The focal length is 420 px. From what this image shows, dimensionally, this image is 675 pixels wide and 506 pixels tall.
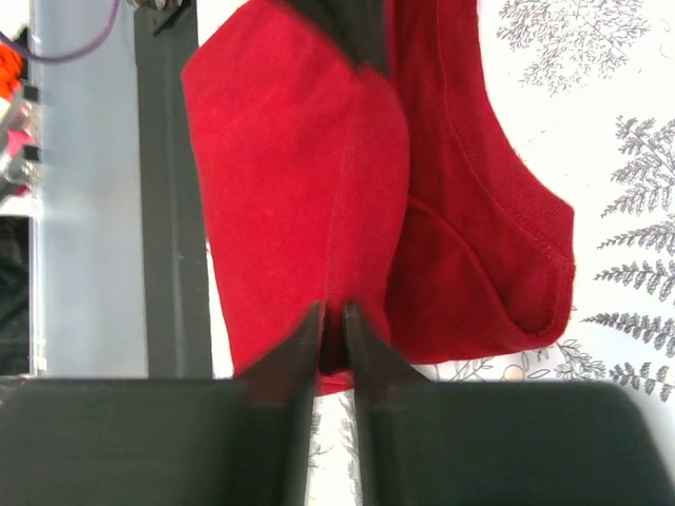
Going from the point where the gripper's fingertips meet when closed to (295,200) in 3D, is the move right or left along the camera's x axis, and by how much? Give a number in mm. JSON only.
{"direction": "left", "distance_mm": 24}

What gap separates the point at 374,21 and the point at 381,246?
0.084 m

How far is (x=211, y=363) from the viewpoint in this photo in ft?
1.138

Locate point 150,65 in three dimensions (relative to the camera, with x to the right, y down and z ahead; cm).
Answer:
(-19.9, -20.4, 43.6)

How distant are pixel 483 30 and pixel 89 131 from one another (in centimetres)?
54.4

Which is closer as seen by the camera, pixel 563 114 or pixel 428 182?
pixel 563 114

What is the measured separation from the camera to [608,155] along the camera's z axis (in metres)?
0.166

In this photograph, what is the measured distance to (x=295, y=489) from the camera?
0.074 metres

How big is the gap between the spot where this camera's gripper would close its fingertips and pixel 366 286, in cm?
1.6

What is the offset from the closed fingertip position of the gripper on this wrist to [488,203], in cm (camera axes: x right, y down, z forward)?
(7.1, -4.4, 4.3)

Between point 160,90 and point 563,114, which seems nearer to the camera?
point 563,114

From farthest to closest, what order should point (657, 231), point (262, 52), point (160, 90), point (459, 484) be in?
1. point (160, 90)
2. point (262, 52)
3. point (657, 231)
4. point (459, 484)

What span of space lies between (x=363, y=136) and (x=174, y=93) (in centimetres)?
30.6

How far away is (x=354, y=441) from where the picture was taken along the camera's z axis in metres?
0.247

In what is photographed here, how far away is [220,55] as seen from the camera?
0.291m

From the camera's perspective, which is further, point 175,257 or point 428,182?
point 175,257

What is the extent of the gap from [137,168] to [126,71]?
126mm

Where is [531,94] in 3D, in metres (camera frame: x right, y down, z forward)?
(0.087, -0.074, 0.185)

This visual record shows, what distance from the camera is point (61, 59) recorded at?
63.6 centimetres

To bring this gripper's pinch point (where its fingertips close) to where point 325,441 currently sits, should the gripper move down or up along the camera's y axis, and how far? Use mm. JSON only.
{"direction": "down", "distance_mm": 97}

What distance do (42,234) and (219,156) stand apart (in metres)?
0.576

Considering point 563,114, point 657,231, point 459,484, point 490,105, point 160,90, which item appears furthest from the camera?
point 160,90

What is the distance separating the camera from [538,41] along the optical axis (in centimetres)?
18.4

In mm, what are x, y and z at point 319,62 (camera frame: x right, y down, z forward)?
(-11, -116, 245)

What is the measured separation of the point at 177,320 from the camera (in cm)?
38.5

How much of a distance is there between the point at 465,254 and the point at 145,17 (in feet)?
1.493

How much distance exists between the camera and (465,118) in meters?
0.201
